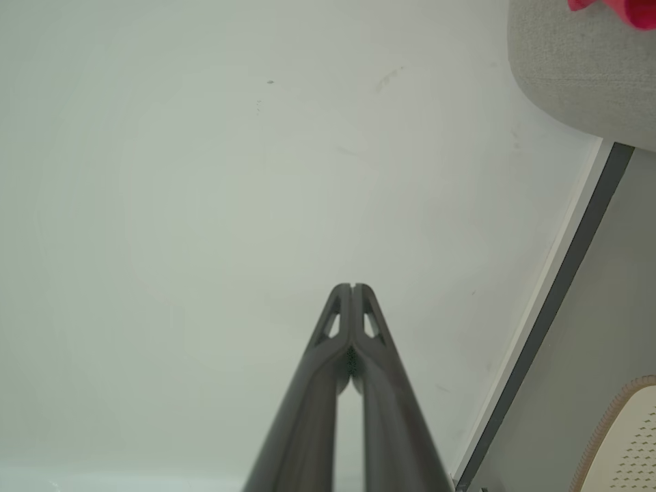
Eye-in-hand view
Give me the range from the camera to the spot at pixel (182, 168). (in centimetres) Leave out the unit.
56.2

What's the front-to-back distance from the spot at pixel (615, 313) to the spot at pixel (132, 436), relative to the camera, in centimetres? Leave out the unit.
31.4

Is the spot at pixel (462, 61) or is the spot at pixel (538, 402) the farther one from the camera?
spot at pixel (538, 402)

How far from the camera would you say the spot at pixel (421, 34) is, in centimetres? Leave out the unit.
47.5

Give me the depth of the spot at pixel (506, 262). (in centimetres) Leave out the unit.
61.8

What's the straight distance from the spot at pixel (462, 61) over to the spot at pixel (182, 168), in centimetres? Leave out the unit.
46.0

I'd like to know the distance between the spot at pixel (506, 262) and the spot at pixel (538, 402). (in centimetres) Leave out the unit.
35.2

